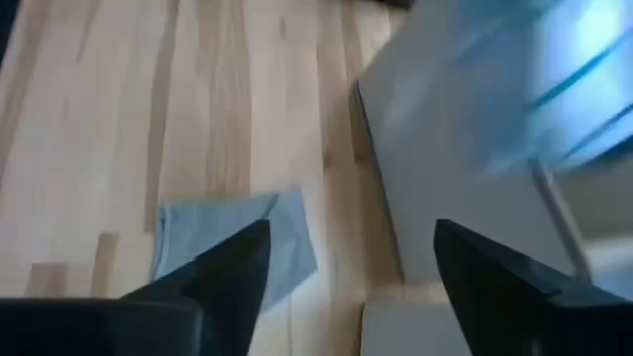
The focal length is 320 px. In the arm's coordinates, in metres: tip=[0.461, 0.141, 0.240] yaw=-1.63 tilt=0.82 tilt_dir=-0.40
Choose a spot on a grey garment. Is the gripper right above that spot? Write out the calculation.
Grey garment: pixel (196, 223)
Spot straight below the gripper: (250, 285)
Error right in the image ≈ -0.058 m
Error up in the image ≈ 0.055 m
Image right, in the arm's axes = (cos(yaw), sin(yaw)) = (cos(-1.63), sin(-1.63)) = (-0.059, -0.998)
Image up, in the arm's axes = (-sin(yaw), cos(yaw)) = (0.998, -0.059)
Move = error right × image right + error up × image up = -0.058 × (-0.059, -0.998) + 0.055 × (0.998, -0.059) = (0.058, 0.055) m
Goal = tip + move = (0.461, 0.141) + (0.058, 0.055) = (0.519, 0.196) m
Distance to move = √(0.058² + 0.055²) = 0.080 m
Lined up (within 0.02 m)? 0.080 ≥ 0.02, so no
